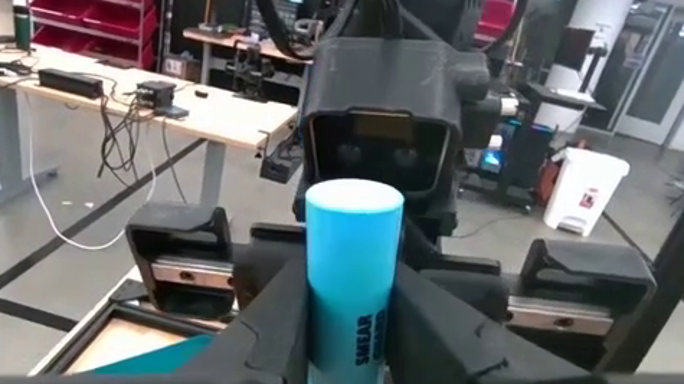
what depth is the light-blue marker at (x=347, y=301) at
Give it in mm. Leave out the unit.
89
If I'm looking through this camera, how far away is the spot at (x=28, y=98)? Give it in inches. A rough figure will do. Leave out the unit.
100
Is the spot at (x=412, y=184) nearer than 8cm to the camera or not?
No.
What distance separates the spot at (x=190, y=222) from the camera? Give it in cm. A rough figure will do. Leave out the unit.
17
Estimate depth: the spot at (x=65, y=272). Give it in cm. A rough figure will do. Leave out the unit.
208
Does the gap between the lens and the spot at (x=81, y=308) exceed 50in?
Yes.
